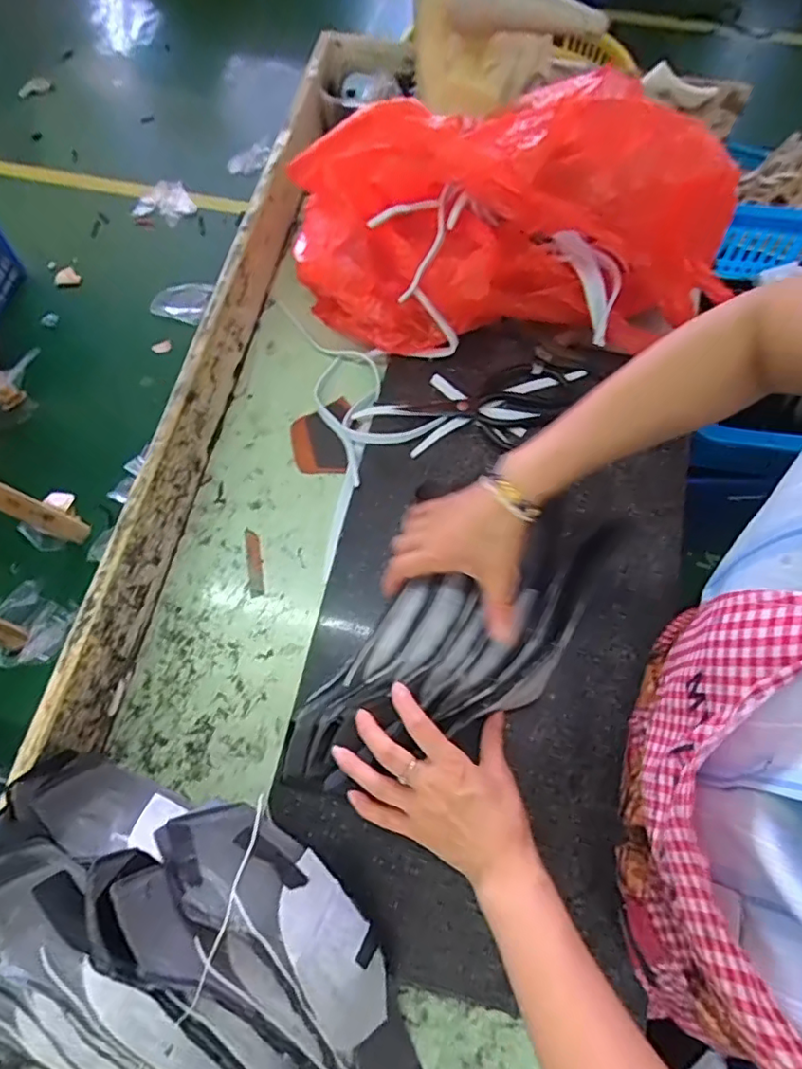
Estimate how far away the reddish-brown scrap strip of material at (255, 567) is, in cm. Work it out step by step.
Opposite edges: (249, 529), (255, 597)
Real size ≈ 7.2 cm
Size in the image = √((255 − 249)² + (597 − 529)²) = 68 px
Focal length ≈ 580 px
Depth = focal length × real size / size in the image = 580 × 7.2 / 68 = 61.4 cm
